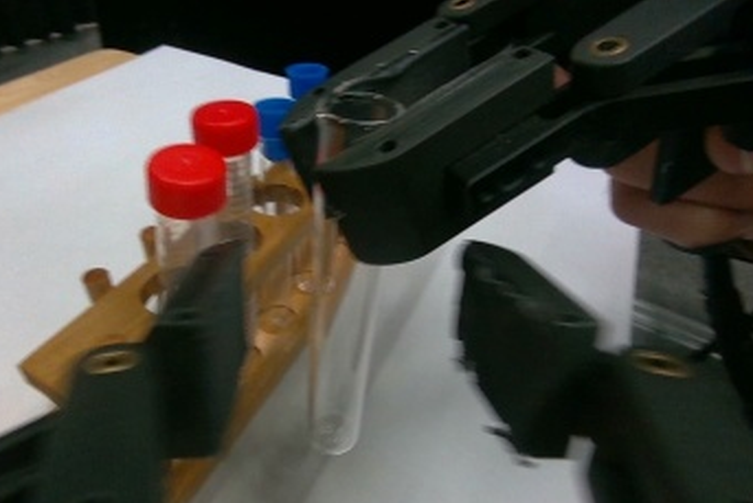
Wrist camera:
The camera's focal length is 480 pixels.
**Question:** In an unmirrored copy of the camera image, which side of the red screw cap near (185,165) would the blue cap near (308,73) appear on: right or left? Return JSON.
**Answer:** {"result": "right"}

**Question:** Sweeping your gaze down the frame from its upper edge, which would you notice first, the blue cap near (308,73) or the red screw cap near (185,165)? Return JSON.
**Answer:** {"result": "the blue cap"}

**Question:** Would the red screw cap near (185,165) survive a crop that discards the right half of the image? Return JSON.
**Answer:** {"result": "yes"}

